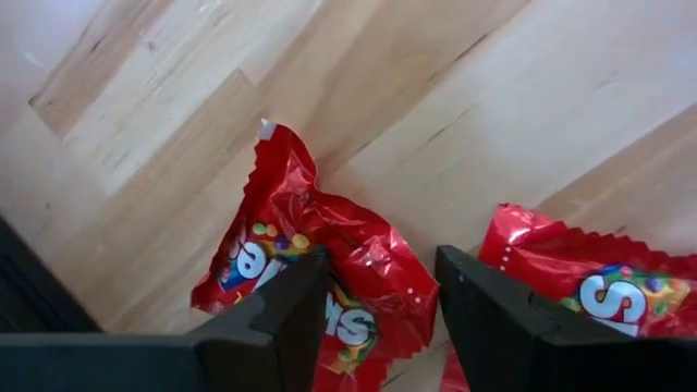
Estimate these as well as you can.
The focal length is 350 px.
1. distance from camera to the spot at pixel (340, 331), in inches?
4.0 inches
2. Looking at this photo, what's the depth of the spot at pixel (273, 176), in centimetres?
10.0 centimetres
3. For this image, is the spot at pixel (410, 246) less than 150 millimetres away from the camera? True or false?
true
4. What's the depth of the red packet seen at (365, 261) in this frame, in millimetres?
96 millimetres
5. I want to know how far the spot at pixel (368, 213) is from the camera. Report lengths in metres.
0.100 metres
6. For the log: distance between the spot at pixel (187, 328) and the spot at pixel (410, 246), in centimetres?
8.9 centimetres
